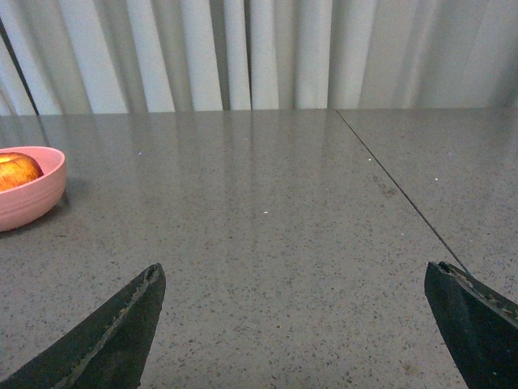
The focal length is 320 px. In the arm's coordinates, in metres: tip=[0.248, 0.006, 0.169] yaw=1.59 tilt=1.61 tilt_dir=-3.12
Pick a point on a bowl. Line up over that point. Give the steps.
Bowl: pixel (33, 199)
Where the gripper would land: below the picture
Offset right in the picture ~ -0.230 m
Offset up in the picture ~ 0.194 m
Picture right, in the arm's axes = (cos(yaw), sin(yaw)) = (cos(1.59), sin(1.59)) = (-0.019, 1.000)
Picture up, in the arm's axes = (-sin(yaw), cos(yaw)) = (-1.000, -0.019)
Move = offset right * picture right + offset up * picture up = -0.230 * (-0.019, 1.000) + 0.194 * (-1.000, -0.019) = (-0.190, -0.234) m
Goal = tip + move = (0.248, 0.006) + (-0.190, -0.234) = (0.058, -0.228) m
Length of the move = sqrt((-0.190)**2 + (-0.234)**2) = 0.301 m
Lined up before moving (within 0.02 m)? 0.301 >= 0.02, so no
